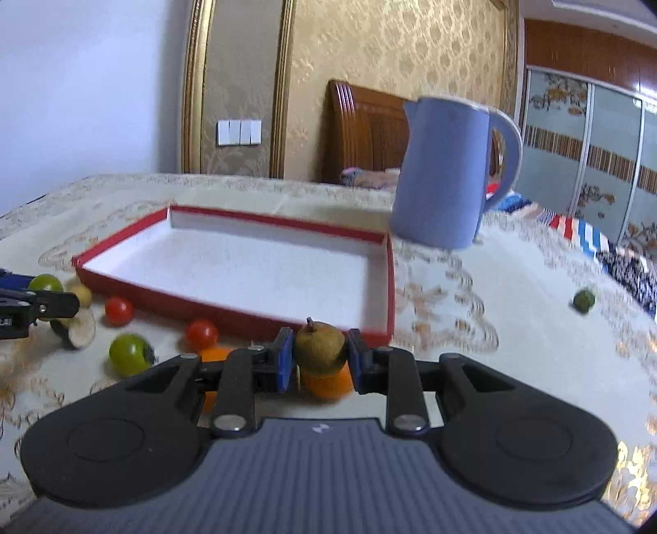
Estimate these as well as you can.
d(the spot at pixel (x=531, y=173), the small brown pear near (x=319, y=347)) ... 3.802 m
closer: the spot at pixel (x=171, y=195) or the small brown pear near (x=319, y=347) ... the small brown pear near (x=319, y=347)
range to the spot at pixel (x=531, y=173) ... 2.828 m
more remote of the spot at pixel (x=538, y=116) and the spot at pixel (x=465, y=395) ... the spot at pixel (x=538, y=116)
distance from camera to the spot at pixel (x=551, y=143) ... 2.513 m
